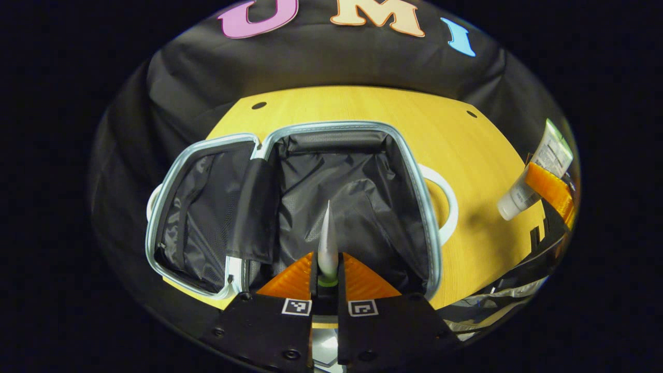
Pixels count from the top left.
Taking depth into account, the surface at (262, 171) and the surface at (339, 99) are 0.38 meters apart.
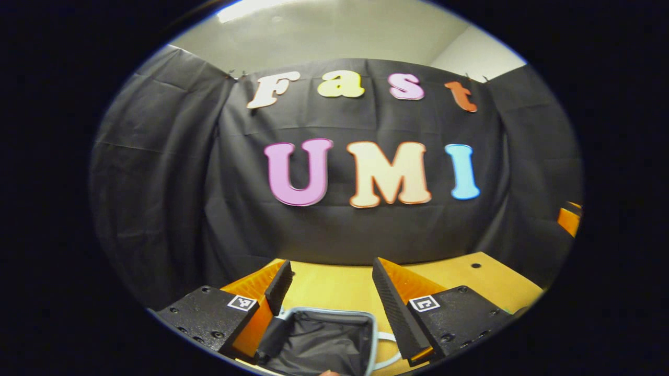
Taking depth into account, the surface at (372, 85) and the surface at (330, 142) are 0.40 meters apart.
